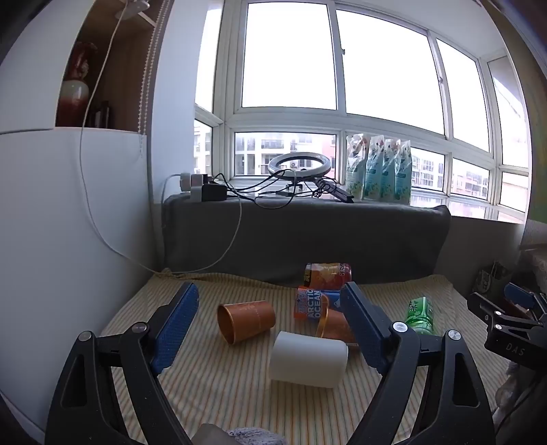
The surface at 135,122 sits 0.445 m from the camera.
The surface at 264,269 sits 0.525 m from the camera.
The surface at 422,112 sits 1.054 m from the camera.
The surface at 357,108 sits 1.116 m from the camera.
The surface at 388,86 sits 1.033 m from the camera.
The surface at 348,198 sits 0.526 m from the camera.
